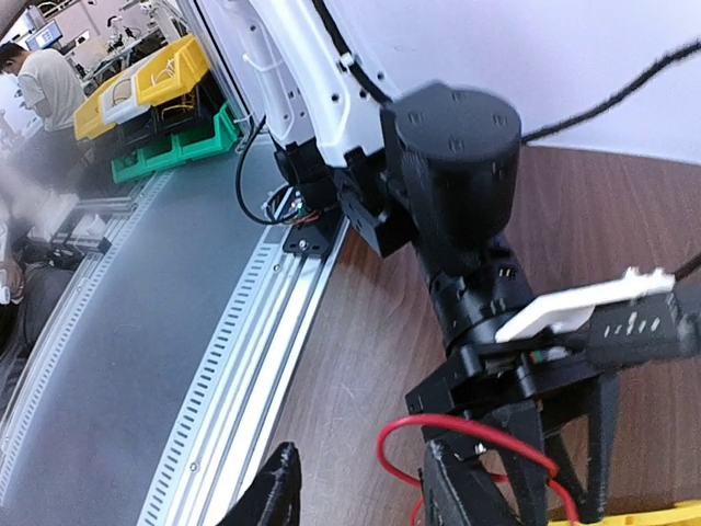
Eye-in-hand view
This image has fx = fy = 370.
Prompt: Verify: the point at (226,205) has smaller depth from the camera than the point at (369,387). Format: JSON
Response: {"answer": false}

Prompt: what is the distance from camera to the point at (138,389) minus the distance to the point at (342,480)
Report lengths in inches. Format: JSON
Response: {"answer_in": 4.4}

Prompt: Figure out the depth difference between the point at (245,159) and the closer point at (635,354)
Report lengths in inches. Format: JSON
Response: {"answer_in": 23.1}

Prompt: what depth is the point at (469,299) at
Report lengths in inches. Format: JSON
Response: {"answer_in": 7.1}

